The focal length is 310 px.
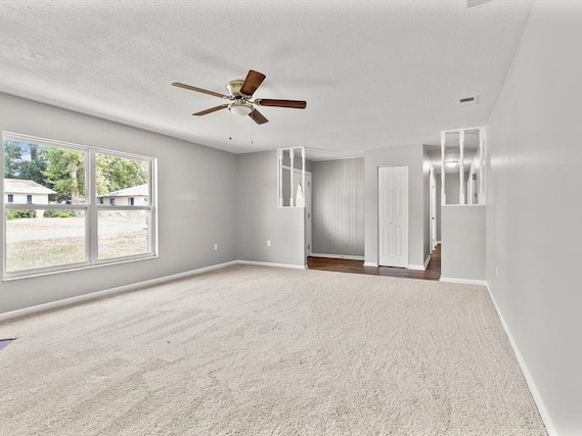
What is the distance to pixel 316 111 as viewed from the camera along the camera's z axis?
404 centimetres

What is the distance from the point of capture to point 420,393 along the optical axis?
1917 millimetres

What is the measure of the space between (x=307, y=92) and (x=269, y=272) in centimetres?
357

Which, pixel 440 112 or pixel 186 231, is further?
pixel 186 231

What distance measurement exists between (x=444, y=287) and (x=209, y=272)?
408 cm

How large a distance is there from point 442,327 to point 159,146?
189 inches

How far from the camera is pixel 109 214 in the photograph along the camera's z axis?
180 inches

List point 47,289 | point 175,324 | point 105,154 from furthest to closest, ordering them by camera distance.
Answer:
point 105,154 → point 47,289 → point 175,324

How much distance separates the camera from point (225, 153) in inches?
263

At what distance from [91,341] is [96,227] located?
79.7 inches

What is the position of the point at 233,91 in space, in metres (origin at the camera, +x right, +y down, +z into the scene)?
(-0.55, -1.23, 3.05)

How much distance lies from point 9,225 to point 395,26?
4.32 metres

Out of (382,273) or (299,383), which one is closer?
(299,383)

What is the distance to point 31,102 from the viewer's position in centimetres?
368

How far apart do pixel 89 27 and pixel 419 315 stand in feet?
12.6

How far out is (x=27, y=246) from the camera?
12.2ft

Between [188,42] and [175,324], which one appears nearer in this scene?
[188,42]

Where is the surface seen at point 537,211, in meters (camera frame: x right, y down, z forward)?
(1.45, -0.04, 1.81)

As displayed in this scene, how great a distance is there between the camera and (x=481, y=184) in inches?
189

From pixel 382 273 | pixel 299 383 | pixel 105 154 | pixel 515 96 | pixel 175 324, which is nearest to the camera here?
pixel 299 383

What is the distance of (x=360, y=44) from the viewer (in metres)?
2.39

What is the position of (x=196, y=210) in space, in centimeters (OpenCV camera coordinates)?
(-177, -13, 598)

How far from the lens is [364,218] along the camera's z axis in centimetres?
675
